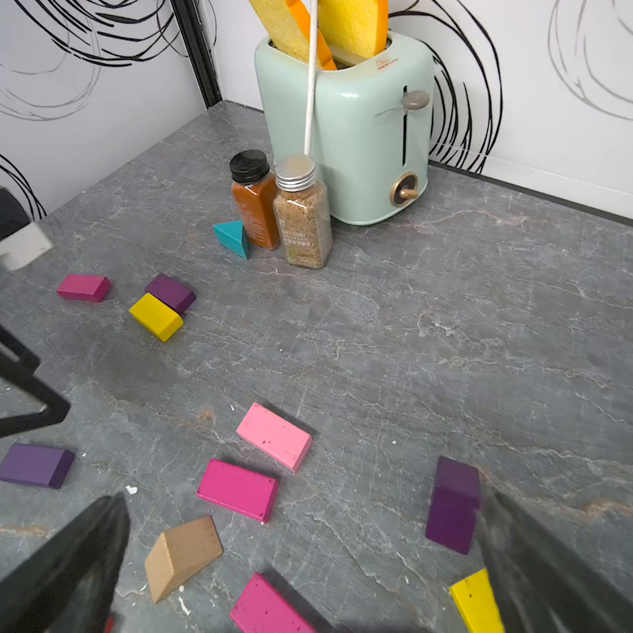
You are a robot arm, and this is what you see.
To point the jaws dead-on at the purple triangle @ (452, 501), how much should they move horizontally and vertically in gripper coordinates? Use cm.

right by 10.3 cm; down by 14.1 cm

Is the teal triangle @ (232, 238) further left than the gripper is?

yes

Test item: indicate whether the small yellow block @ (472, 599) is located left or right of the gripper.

right

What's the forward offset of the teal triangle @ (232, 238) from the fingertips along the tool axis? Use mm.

375 mm

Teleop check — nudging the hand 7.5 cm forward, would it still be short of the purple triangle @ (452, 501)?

yes

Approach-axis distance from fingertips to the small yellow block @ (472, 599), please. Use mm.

67 mm

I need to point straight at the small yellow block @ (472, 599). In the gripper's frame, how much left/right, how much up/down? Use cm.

right by 10.6 cm; down by 17.1 cm

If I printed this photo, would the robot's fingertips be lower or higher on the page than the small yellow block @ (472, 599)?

higher

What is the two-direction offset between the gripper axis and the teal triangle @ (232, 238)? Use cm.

left by 9.0 cm; down by 4.7 cm

